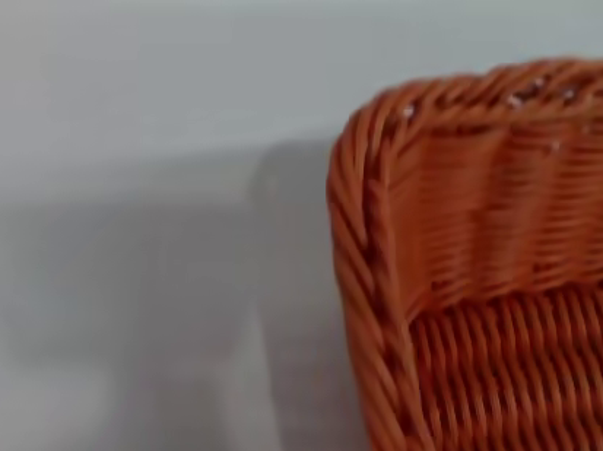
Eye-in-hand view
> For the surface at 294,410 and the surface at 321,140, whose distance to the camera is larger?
surface at 321,140
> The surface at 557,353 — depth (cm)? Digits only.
32.5
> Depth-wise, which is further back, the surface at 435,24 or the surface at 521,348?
surface at 435,24
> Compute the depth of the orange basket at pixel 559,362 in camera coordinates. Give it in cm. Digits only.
32.3
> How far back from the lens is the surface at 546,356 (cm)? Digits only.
32.3
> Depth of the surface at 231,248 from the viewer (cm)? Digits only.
34.1
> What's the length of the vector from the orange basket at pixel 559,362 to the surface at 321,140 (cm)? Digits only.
12.9
